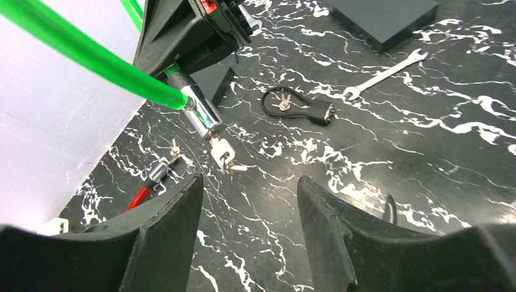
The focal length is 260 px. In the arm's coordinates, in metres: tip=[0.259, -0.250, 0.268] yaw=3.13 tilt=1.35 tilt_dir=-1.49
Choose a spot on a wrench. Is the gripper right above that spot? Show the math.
Wrench: pixel (383, 73)
Spot straight below the gripper: (324, 236)
Gap right in the picture ≈ 0.122 m
Gap up in the picture ≈ 0.241 m
Picture right, in the arm's axes = (cos(yaw), sin(yaw)) = (cos(3.13), sin(3.13)) = (-1.000, 0.012)
Picture up, in the arm's axes = (-sin(yaw), cos(yaw)) = (-0.012, -1.000)
Move = gap right * picture right + gap up * picture up = 0.122 * (-1.000, 0.012) + 0.241 * (-0.012, -1.000) = (-0.125, -0.240) m
Target = tip + move = (0.259, -0.250) + (-0.125, -0.240) = (0.134, -0.490) m
Distance to move = sqrt((-0.125)^2 + (-0.240)^2) = 0.271 m
Lined up (within 0.02 m)? 0.271 >= 0.02, so no
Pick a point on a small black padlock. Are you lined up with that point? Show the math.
Small black padlock: pixel (319, 112)
Spot straight below the gripper: (324, 236)
Gap right in the picture ≈ 0.017 m
Gap up in the picture ≈ 0.185 m
Picture right, in the arm's axes = (cos(yaw), sin(yaw)) = (cos(3.13), sin(3.13)) = (-1.000, 0.012)
Picture up, in the arm's axes = (-sin(yaw), cos(yaw)) = (-0.012, -1.000)
Move = gap right * picture right + gap up * picture up = 0.017 * (-1.000, 0.012) + 0.185 * (-0.012, -1.000) = (-0.019, -0.185) m
Target = tip + move = (0.259, -0.250) + (-0.019, -0.185) = (0.240, -0.435) m
Distance to move = sqrt((-0.019)^2 + (-0.185)^2) = 0.186 m
Lined up (within 0.02 m)? 0.186 >= 0.02, so no
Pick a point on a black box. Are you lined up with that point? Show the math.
Black box: pixel (383, 21)
Spot straight below the gripper: (324, 236)
Gap right in the picture ≈ 0.139 m
Gap up in the picture ≈ 0.327 m
Picture right, in the arm's axes = (cos(yaw), sin(yaw)) = (cos(3.13), sin(3.13)) = (-1.000, 0.012)
Picture up, in the arm's axes = (-sin(yaw), cos(yaw)) = (-0.012, -1.000)
Move = gap right * picture right + gap up * picture up = 0.139 * (-1.000, 0.012) + 0.327 * (-0.012, -1.000) = (-0.143, -0.325) m
Target = tip + move = (0.259, -0.250) + (-0.143, -0.325) = (0.116, -0.575) m
Distance to move = sqrt((-0.143)^2 + (-0.325)^2) = 0.355 m
Lined up (within 0.02 m)? 0.355 >= 0.02, so no
